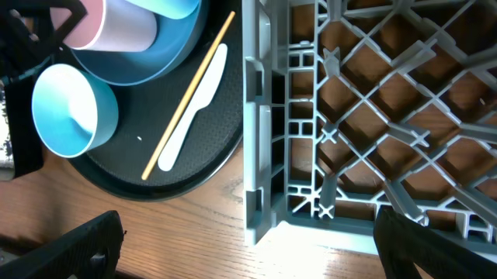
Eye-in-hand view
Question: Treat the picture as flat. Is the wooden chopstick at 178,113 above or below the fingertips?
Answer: Above.

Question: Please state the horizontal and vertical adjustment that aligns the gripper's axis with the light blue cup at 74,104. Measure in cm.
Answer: Left: 25.6cm / down: 3.6cm.

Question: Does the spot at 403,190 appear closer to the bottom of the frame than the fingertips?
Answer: No.

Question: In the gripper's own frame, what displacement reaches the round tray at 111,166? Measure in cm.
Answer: Left: 19.7cm / down: 11.7cm / forward: 24.1cm.

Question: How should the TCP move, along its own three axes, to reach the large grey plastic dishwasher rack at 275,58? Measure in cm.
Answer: Right: 2.4cm / up: 4.4cm / forward: 15.0cm.

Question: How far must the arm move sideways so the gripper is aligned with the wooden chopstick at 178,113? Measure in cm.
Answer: Left: 8.3cm.

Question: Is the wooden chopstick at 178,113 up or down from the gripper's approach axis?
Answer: Down.

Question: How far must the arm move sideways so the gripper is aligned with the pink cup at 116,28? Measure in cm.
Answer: Left: 13.0cm.

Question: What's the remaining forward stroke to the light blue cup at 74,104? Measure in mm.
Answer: About 284mm.

